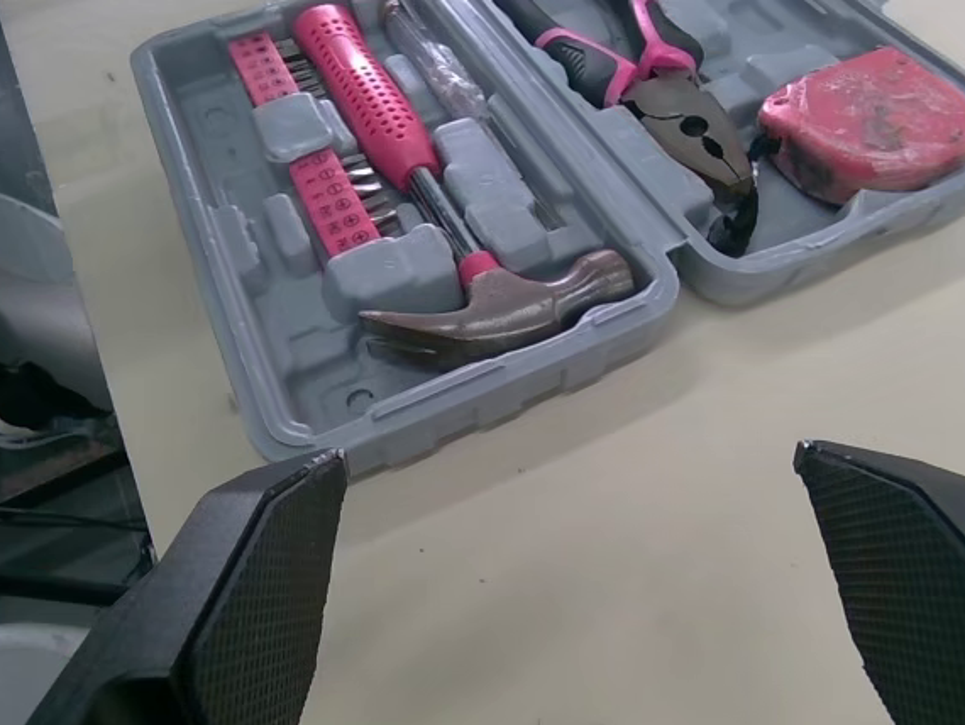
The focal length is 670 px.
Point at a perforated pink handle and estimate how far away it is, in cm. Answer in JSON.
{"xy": [391, 134], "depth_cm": 21.9}
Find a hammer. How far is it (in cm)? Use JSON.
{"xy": [512, 312], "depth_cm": 18.1}
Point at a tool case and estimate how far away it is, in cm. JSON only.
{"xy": [315, 385], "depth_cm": 18.0}
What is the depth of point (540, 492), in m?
0.169
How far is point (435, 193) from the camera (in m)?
0.210
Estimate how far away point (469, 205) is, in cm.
20.5
